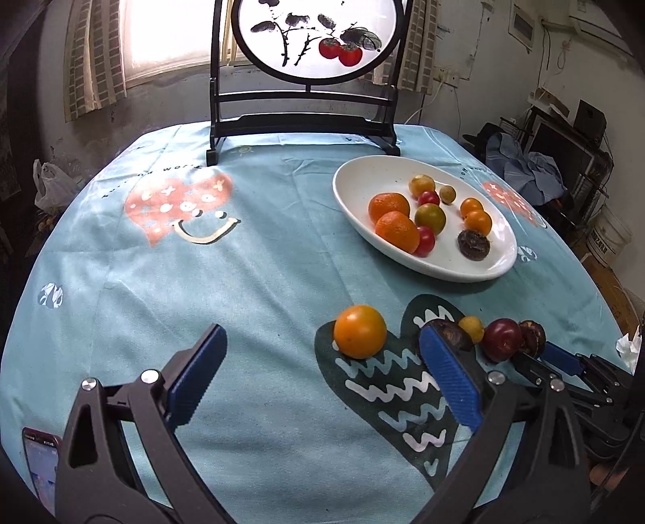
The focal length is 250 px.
camera depth of the white oval plate at (359, 173) = 0.338 meters
closer to camera (the black-framed round painted screen at (306, 81) vs the dark red plum at (502, 339)) = the dark red plum
deeper of the orange tomato at (360, 331) and the surface at (359, 266) = the surface at (359, 266)
the black-framed round painted screen at (306, 81) distance from the orange tomato at (360, 331) = 0.431 meters
lens-to-surface at (321, 169) distance = 0.370 meters
